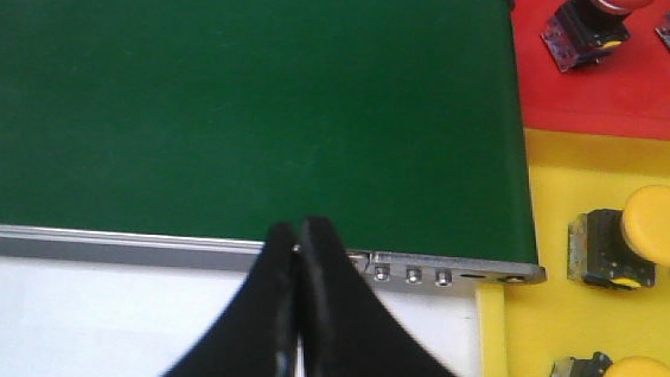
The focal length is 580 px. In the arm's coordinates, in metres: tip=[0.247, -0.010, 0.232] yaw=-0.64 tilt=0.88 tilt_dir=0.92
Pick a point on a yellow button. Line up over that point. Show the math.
Yellow button: at (652, 206)
Spot straight below the gripper: (312, 360)
Offset right in the image ≈ 0.158 m
Offset up in the image ≈ 0.061 m
Image right, in the arm's axes = (cos(yaw), sin(yaw)) = (cos(-0.64), sin(-0.64)) = (0.802, -0.597)
Image up, in the arm's axes = (-sin(yaw), cos(yaw)) = (0.597, 0.802)
Move = offset right * image right + offset up * image up = 0.158 * (0.802, -0.597) + 0.061 * (0.597, 0.802) = (0.163, -0.045) m
New position = tip + move = (0.247, -0.010) + (0.163, -0.045) = (0.410, -0.055) m
Distance to move = sqrt(0.163^2 + (-0.045)^2) = 0.169 m
Already lined up (within 0.02 m)? 0.169 >= 0.02, so no
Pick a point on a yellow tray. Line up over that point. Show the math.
Yellow tray: at (560, 317)
Spot straight below the gripper: (312, 360)
Offset right in the image ≈ 0.135 m
Offset up in the image ≈ 0.027 m
Image right, in the arm's axes = (cos(yaw), sin(yaw)) = (cos(-0.64), sin(-0.64)) = (0.802, -0.597)
Image up, in the arm's axes = (-sin(yaw), cos(yaw)) = (0.597, 0.802)
Move = offset right * image right + offset up * image up = 0.135 * (0.802, -0.597) + 0.027 * (0.597, 0.802) = (0.124, -0.059) m
New position = tip + move = (0.247, -0.010) + (0.124, -0.059) = (0.371, -0.069) m
Distance to move = sqrt(0.124^2 + (-0.059)^2) = 0.137 m
Already lined up (within 0.02 m)? 0.137 >= 0.02, so no
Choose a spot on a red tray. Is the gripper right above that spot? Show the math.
Red tray: at (626, 96)
Spot straight below the gripper: (312, 360)
Offset right in the image ≈ 0.207 m
Offset up in the image ≈ 0.160 m
Image right, in the arm's axes = (cos(yaw), sin(yaw)) = (cos(-0.64), sin(-0.64)) = (0.802, -0.597)
Image up, in the arm's axes = (-sin(yaw), cos(yaw)) = (0.597, 0.802)
Move = offset right * image right + offset up * image up = 0.207 * (0.802, -0.597) + 0.160 * (0.597, 0.802) = (0.262, 0.005) m
New position = tip + move = (0.247, -0.010) + (0.262, 0.005) = (0.509, -0.005) m
Distance to move = sqrt(0.262^2 + 0.005^2) = 0.262 m
Lined up (within 0.02 m)? 0.262 >= 0.02, so no
